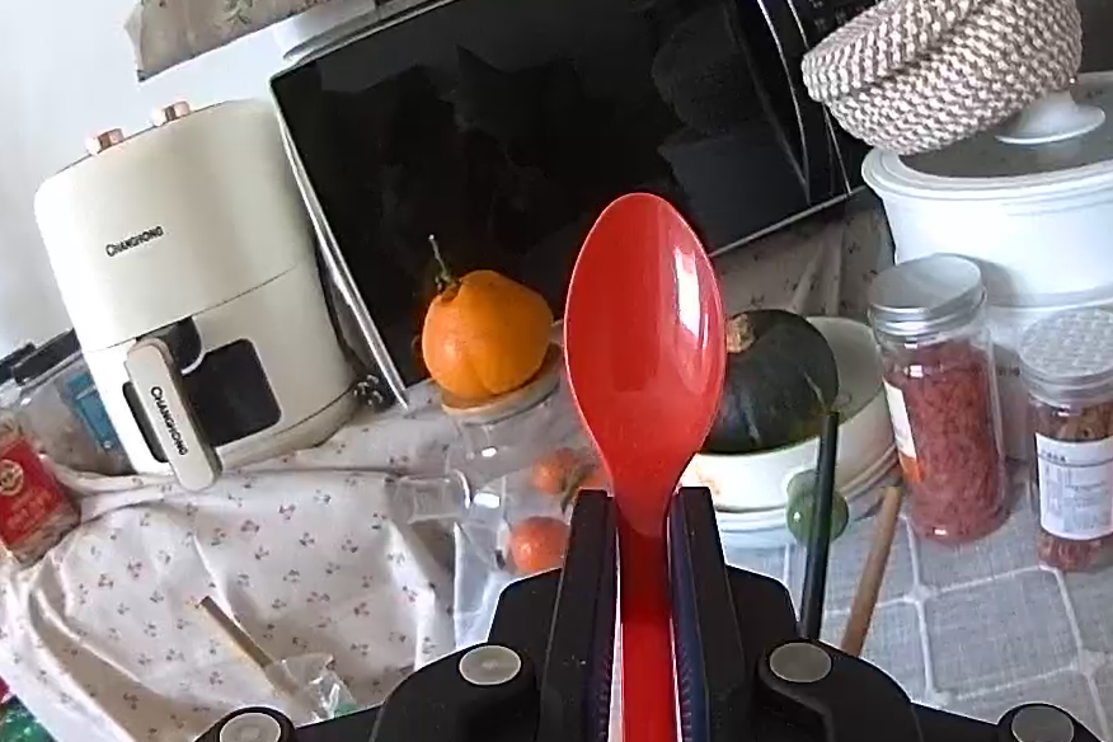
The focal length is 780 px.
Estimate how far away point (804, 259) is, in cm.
63.7
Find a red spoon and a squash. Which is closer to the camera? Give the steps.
Red spoon: pixel (644, 322), depth ≈ 12.8 cm
Squash: pixel (483, 322), depth ≈ 43.2 cm
Compare the depths: 12.8 < 43.2
Closer to the camera: red spoon
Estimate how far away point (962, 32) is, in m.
0.35
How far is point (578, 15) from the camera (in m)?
0.50
